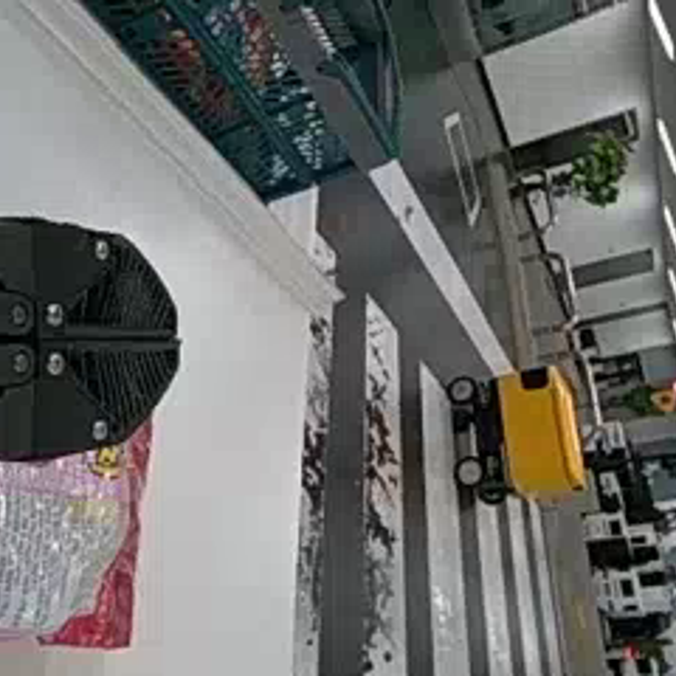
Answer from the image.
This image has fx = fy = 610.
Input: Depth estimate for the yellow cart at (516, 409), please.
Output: 145.4 inches.
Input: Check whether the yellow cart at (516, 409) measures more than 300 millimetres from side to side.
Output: Yep.
